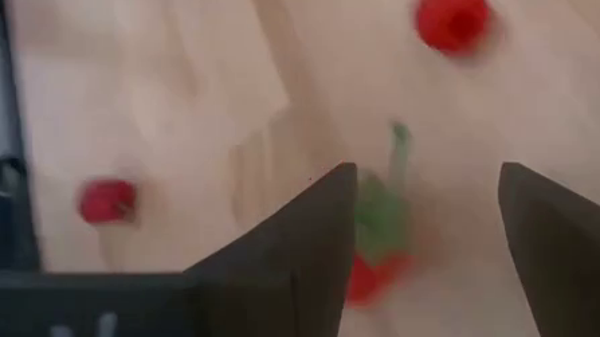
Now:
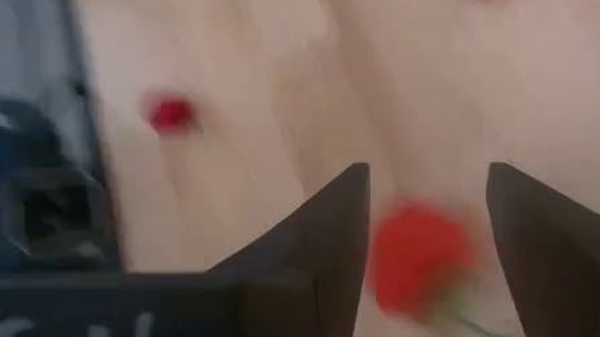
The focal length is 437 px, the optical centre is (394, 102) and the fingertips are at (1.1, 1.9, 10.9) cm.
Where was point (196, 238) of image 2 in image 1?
out of view
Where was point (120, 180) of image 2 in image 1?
[51, 268]
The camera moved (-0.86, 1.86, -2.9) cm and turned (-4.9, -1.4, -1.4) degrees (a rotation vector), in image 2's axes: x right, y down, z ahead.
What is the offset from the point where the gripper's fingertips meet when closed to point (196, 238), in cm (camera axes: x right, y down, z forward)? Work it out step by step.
Match in image 1: out of view, so can't triangulate
Depth by eye ≈ 24.3 cm
Right of the camera = (x − centre x) × depth / focal length = (196 − 394) × 24.3 / 437 = -11.0 cm
Down from the camera = (y − centre y) × depth / focal length = (238 − 102) × 24.3 / 437 = 7.6 cm
From the fingertips = (right, down, depth) − fingertips = (-11.0, 7.6, 24.3) − (1.1, 1.9, 10.9) = (-12.1, 5.7, 13.4) cm
Would closing now pinch that exact spot? no
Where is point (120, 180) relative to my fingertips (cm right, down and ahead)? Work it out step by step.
Match in image 1: (51, 268)
Lens distortion: small
Without the rotation = (51, 268) rotated by (4.9, 1.4, 1.4) degrees = (73, 216)
Disparity in x = 73 − 120 = -47 px
Pixels from centre = 73 − 394 = -321 px
Depth = (focal length × move right − pixels from centre × move ahead) / disparity = (437 × (-0.86) − (-321) × (-2.9)) / (-47) = (-375.82 − 930.9) / (-47) = -1306.72 / (-47) = 27.8 cm
Right of the camera ≈ -17.6 cm
Down from the camera ≈ 5.0 cm
From the fingertips = (right, down, depth) − fingertips = (-17.6, 5.0, 27.8) − (1.1, 1.9, 10.9) = (-18.7, 3.1, 16.9) cm
Would closing now pinch that exact spot? no
